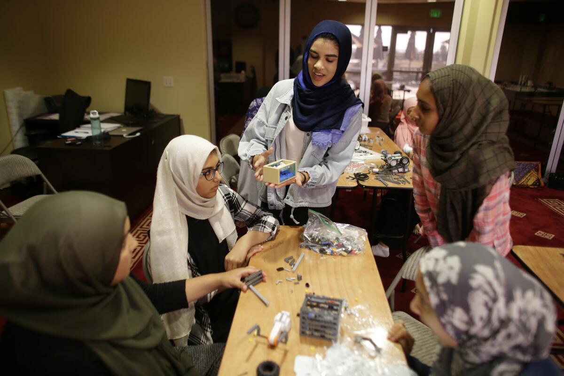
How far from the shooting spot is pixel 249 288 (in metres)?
1.38

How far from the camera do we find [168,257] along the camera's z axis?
1474 millimetres

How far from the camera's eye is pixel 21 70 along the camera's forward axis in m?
4.36

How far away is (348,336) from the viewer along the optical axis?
3.82 ft

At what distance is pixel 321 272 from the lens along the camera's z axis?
148 cm

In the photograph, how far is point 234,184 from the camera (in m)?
3.16

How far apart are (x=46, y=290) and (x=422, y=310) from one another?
2.98ft

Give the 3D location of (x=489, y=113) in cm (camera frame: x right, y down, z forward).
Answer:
(73, -26, 129)

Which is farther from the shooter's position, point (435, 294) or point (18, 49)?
point (18, 49)

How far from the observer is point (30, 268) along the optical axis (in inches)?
31.7

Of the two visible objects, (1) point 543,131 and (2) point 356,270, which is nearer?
(2) point 356,270

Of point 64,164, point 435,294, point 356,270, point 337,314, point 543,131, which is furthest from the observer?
point 543,131

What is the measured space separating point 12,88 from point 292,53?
337 centimetres

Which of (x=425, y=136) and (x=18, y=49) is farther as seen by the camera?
(x=18, y=49)

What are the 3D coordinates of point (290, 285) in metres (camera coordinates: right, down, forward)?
(0.03, 0.37, 1.40)

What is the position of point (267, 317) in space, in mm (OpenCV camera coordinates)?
(-50, 439, 1242)

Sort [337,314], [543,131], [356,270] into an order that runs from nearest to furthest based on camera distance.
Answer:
[337,314], [356,270], [543,131]

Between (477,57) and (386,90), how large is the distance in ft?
3.72

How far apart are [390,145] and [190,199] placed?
264cm

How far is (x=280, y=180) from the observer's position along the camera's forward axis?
1.60 m

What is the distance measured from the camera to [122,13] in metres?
4.39

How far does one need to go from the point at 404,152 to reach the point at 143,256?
8.55 ft

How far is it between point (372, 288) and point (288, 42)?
13.3ft
